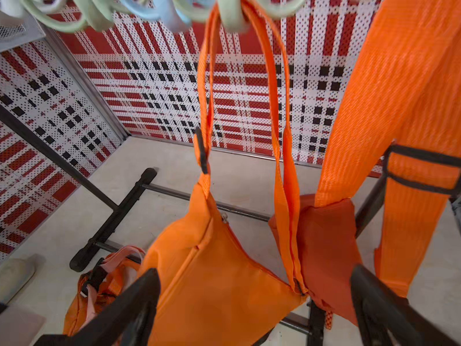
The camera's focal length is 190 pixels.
Measured from the fingertips, the bag at (438, 49) is 14 centimeters away.
